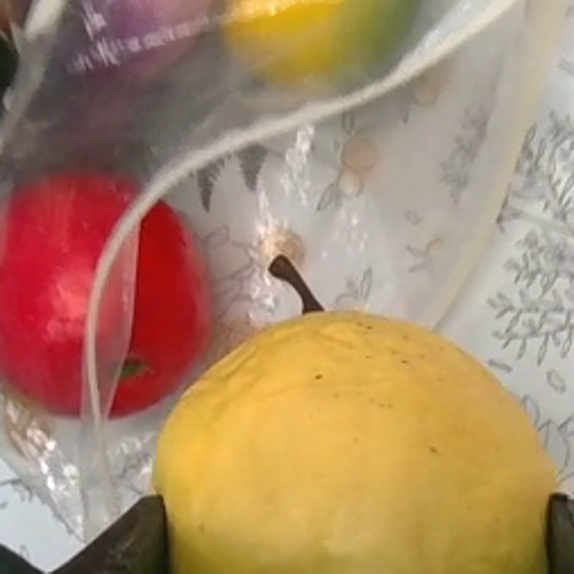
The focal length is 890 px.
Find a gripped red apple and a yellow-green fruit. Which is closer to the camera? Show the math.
Gripped red apple: pixel (23, 257), depth: about 25.7 cm
Yellow-green fruit: pixel (357, 484), depth: about 12.0 cm
Depths: 12.0 < 25.7
Closer: yellow-green fruit
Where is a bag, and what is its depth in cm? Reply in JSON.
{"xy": [291, 48], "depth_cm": 24.0}
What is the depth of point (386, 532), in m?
0.118
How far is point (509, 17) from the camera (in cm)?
28.1
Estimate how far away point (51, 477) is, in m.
0.351
